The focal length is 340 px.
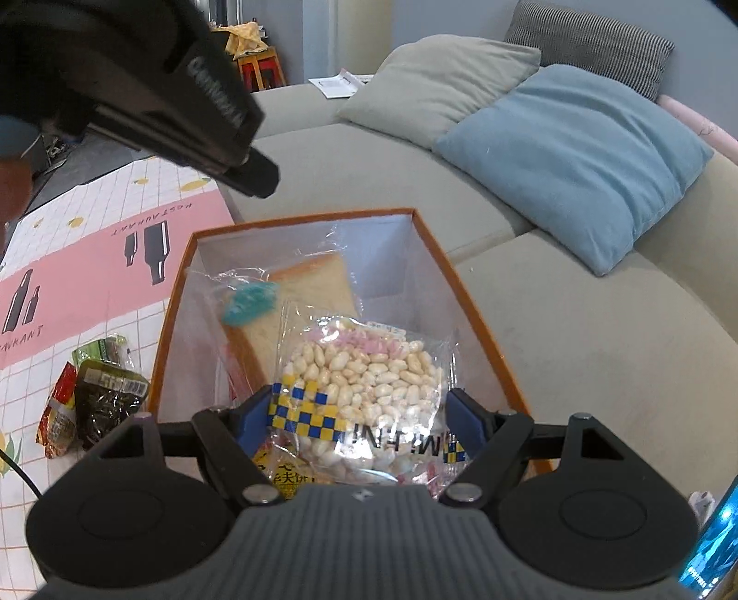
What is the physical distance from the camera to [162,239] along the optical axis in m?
0.49

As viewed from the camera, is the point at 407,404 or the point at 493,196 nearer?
the point at 407,404

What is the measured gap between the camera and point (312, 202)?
557 mm

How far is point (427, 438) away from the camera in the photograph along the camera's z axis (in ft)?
0.41

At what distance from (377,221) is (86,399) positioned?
0.33m

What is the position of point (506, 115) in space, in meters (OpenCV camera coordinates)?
(0.281, -0.383, 0.558)

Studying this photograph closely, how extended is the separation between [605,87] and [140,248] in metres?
0.92

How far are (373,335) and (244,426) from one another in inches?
2.77

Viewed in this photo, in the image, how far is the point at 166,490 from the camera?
0.168 feet

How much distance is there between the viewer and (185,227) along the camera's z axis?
515 millimetres

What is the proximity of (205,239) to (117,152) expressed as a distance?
3175mm

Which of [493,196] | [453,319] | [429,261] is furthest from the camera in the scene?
[493,196]

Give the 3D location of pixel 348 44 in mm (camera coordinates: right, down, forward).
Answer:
(-108, -1970, 2001)

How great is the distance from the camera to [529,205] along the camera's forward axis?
495 millimetres

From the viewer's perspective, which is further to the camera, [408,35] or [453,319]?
[408,35]

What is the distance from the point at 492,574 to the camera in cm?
3.6

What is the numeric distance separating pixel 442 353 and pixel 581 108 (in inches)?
25.14

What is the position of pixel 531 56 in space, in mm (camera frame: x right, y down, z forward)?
(417, -631, 608)

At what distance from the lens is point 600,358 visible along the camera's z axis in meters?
0.32

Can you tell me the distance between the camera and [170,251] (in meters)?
0.47

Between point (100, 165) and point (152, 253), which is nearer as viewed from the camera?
point (152, 253)

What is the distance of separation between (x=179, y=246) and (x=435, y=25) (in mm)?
1334

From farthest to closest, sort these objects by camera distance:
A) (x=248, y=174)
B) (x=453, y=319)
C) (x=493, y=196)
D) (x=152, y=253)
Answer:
(x=493, y=196) → (x=152, y=253) → (x=453, y=319) → (x=248, y=174)
